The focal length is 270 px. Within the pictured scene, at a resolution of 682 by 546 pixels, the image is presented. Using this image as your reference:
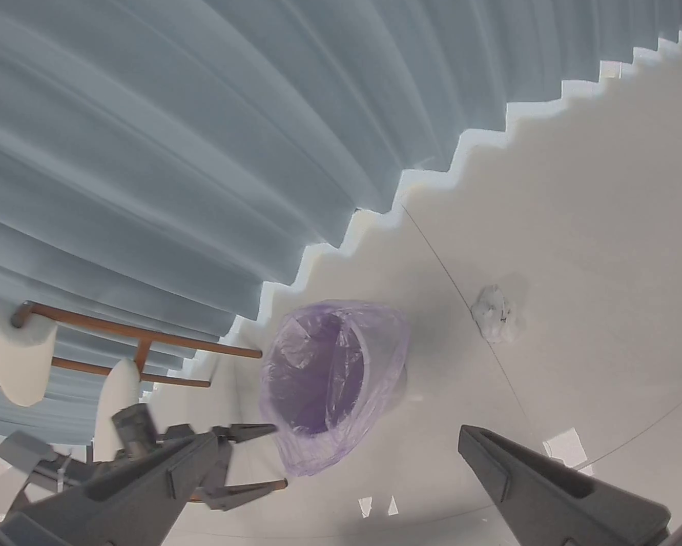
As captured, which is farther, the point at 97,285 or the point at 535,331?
the point at 97,285

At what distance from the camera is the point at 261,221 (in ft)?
2.390

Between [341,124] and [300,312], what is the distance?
1.283ft

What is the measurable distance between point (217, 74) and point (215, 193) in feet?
0.919

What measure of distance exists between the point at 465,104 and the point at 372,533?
3.447ft

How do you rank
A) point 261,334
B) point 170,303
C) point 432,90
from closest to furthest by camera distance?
1. point 432,90
2. point 170,303
3. point 261,334

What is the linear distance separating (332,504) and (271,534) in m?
0.283

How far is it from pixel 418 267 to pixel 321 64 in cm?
49.1

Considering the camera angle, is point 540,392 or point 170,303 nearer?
point 540,392

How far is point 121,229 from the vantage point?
1.831 ft

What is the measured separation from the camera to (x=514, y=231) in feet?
1.744

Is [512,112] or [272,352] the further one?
[512,112]

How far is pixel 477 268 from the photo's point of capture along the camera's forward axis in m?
0.554

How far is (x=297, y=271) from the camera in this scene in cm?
85.9

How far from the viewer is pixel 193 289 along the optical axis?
2.340ft

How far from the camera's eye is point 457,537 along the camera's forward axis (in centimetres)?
34.6

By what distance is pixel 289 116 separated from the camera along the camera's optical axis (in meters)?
0.491

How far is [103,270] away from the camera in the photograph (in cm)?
57.9

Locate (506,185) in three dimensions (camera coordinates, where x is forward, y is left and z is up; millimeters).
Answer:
(575, -400, 222)

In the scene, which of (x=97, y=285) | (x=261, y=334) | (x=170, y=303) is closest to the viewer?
(x=97, y=285)

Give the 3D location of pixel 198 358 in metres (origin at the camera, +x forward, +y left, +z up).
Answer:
(1.066, 0.650, -0.373)

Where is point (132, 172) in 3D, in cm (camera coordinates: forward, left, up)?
(46.4, 43.9, 22.7)

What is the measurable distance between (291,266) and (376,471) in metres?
0.626
